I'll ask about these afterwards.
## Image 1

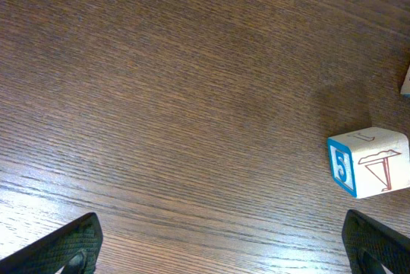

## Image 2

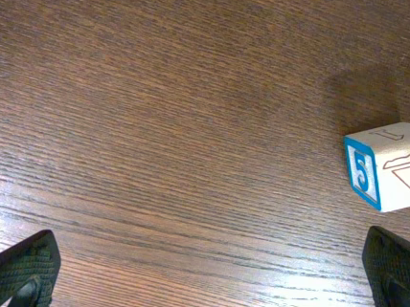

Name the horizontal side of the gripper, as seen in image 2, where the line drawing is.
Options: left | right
right
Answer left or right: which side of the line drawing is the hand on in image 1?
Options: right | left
left
